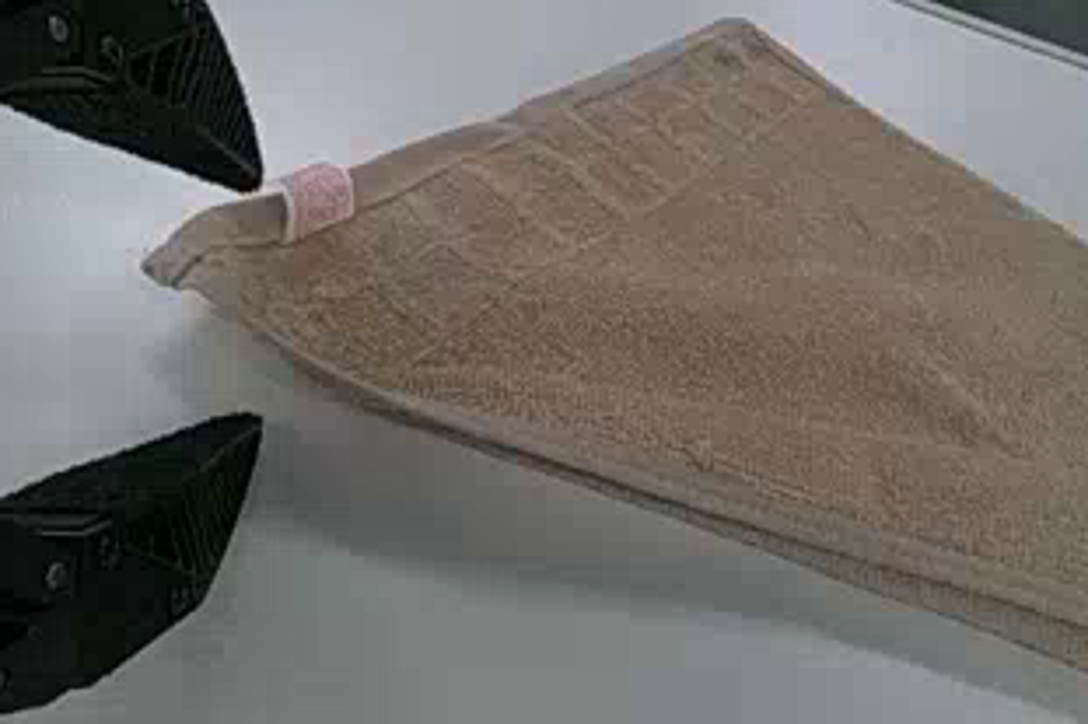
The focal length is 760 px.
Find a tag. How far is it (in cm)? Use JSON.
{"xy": [316, 190], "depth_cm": 23.5}
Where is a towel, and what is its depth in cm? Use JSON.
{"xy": [669, 281], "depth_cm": 26.3}
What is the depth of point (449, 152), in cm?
28.0
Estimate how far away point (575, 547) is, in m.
0.194
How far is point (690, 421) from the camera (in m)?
0.225
